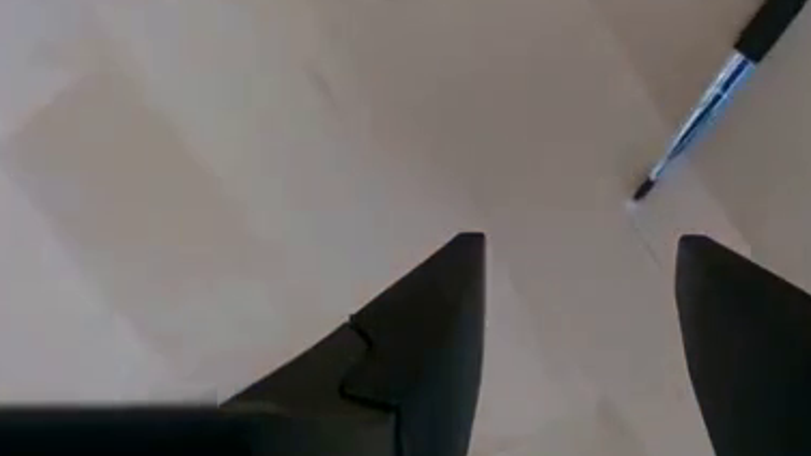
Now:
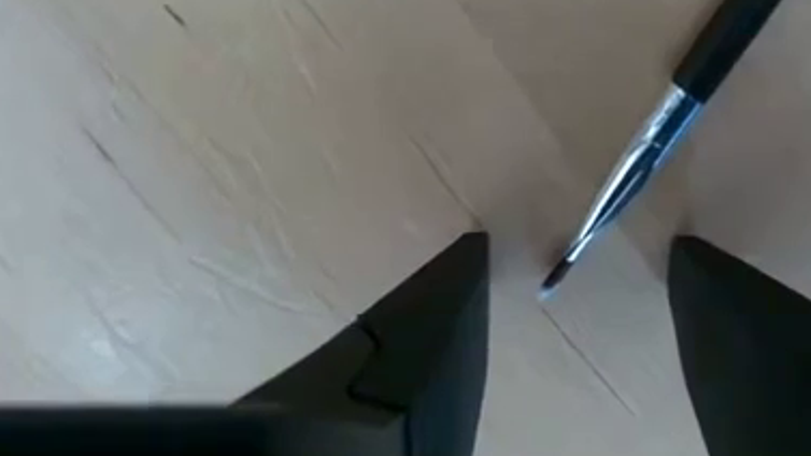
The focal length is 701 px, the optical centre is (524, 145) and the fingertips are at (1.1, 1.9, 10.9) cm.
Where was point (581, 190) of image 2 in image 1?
[664, 127]
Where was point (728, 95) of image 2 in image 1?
[776, 61]
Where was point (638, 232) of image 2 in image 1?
[703, 161]
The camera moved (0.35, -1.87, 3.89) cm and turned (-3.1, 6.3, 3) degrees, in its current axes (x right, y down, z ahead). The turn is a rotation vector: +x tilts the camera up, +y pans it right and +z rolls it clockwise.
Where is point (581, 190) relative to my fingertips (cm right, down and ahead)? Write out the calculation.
Same point in image 1: (664, 127)
Lens distortion: small
With the camera's turn undone = (664, 127) rotated by (3.1, -6.3, -3) degrees = (583, 84)
Parallax in y = 84 - 190 = -106 px
Pixels from centre = 84 - 145 = -61 px
Depth = (focal length * move down - pixels from centre * move ahead) / parallax = (701 * (-1.87) - (-61) * 3.89) / (-106) = (-1310.87 - (-237.29)) / (-106) = -1073.58 / (-106) = 10.1 cm
Right of the camera = (x - centre x) * depth / focal length = (581 - 524) * 10.1 / 701 = 0.8 cm
Down from the camera = (y - centre y) * depth / focal length = (190 - 145) * 10.1 / 701 = 0.6 cm
Offset = (right, down, depth) - fingertips = (0.8, 0.6, 10.1) - (1.1, 1.9, 10.9) = (-0.3, -1.3, -0.8) cm
Is that point where the fingertips would close? maybe
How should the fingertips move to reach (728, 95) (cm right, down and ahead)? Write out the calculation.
Same point in image 1: (776, 61)
Lens distortion: small
With the camera's turn undone = (776, 61) rotated by (3.1, -6.3, -3) degrees = (688, 15)
Parallax in y = 15 - 95 = -80 px
Pixels from centre = 15 - 145 = -130 px
Depth = (focal length * move down - pixels from centre * move ahead) / parallax = (701 * (-1.87) - (-130) * 3.89) / (-80) = (-1310.87 - (-505.7)) / (-80) = -805.17 / (-80) = 10.1 cm
Right of the camera = (x - centre x) * depth / focal length = (728 - 524) * 10.1 / 701 = 2.9 cm
Down from the camera = (y - centre y) * depth / focal length = (95 - 145) * 10.1 / 701 = -0.7 cm
Offset = (right, down, depth) - fingertips = (2.9, -0.7, 10.1) - (1.1, 1.9, 10.9) = (1.8, -2.6, -0.8) cm
Is that point where the fingertips would close? no
